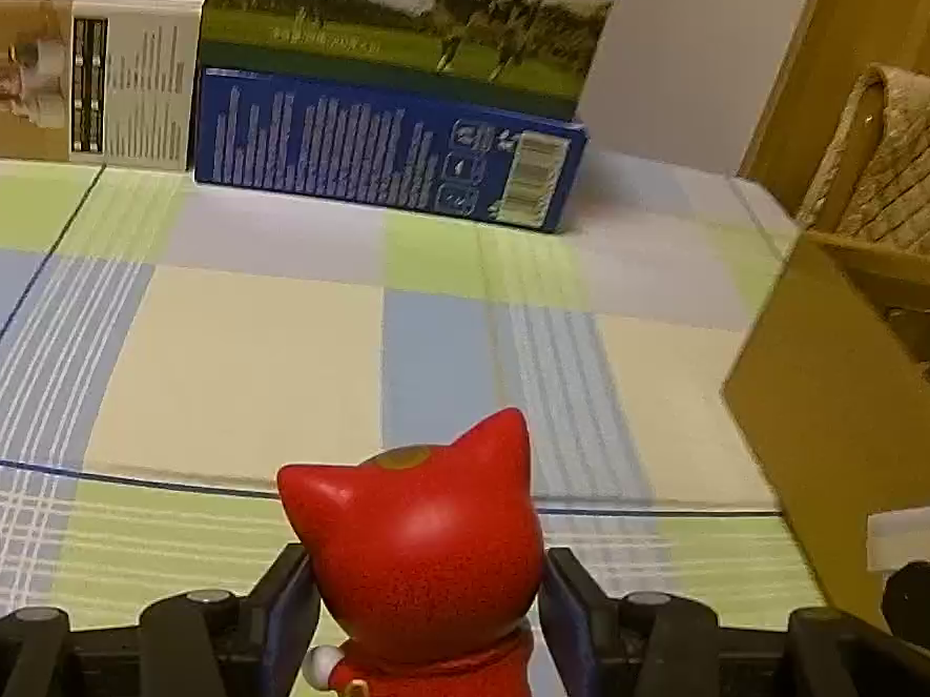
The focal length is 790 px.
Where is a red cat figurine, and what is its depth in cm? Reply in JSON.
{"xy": [418, 591], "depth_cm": 12.3}
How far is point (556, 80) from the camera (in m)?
0.509
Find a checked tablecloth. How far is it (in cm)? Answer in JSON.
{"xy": [140, 360], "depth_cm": 39.4}
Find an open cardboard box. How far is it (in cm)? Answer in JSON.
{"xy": [907, 381], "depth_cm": 31.6}
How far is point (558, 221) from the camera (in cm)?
57.6
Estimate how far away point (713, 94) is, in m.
0.854
